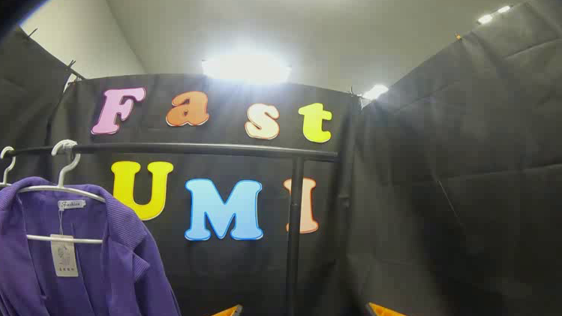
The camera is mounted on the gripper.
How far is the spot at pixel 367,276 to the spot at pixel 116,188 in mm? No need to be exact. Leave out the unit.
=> 1238
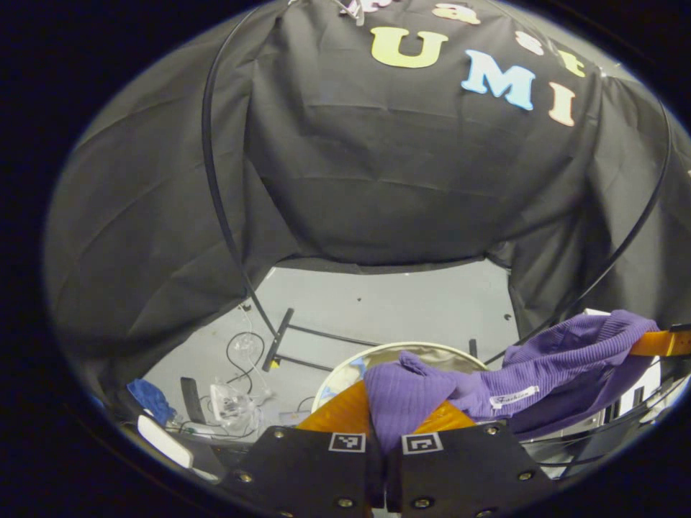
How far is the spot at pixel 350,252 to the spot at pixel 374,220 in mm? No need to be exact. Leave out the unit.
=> 267
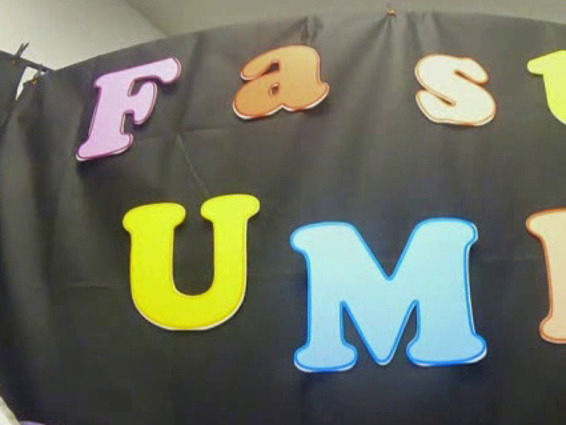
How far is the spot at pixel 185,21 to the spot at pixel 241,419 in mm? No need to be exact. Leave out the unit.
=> 2986
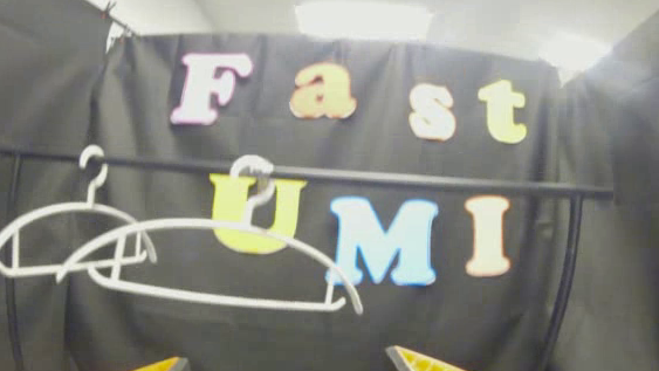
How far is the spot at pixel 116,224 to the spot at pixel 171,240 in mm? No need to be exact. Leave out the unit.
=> 242
